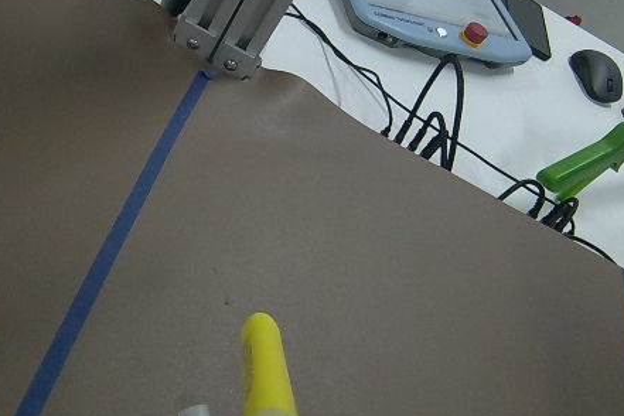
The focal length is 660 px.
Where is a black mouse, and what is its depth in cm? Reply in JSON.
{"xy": [597, 74], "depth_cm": 101.4}
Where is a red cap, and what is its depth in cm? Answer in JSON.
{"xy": [476, 33], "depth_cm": 86.9}
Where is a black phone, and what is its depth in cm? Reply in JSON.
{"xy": [525, 12], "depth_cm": 107.6}
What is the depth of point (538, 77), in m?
0.965
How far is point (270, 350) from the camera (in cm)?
20.1
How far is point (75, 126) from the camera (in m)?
0.416
